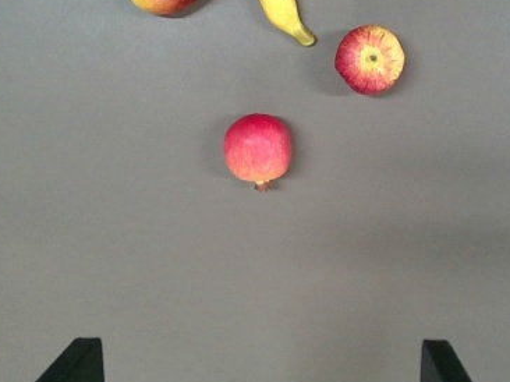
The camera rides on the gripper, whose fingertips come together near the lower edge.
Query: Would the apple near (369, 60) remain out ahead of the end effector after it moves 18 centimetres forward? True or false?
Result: true
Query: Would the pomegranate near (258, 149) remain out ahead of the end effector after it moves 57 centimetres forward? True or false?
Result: false
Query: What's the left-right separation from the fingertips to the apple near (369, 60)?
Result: 8.7 centimetres to the right, more or less.
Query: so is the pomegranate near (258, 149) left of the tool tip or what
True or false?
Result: true
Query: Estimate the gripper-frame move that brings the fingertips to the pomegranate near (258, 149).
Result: Move 3.1 centimetres to the left, 4.0 centimetres up and 42.4 centimetres forward.
